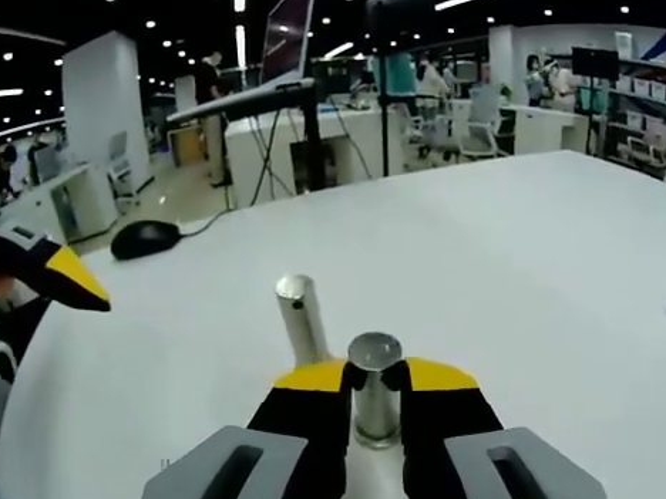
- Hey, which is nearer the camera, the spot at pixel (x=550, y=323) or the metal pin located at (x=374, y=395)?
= metal pin located at (x=374, y=395)
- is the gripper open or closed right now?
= It's closed around a shiny metal cylinder.
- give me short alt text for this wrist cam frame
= A robot gripper with yellow-tipped fingers works at a white table in a busy open office or lab.
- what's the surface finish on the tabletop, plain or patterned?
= It's plain smooth white with no obvious pattern.
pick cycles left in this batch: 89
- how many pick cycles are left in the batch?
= There are 89 pick cycles left.
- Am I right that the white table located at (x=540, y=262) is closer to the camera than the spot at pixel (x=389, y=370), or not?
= no
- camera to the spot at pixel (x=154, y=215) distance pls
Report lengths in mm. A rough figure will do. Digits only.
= 2841
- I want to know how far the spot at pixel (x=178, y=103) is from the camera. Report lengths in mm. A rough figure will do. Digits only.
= 4579
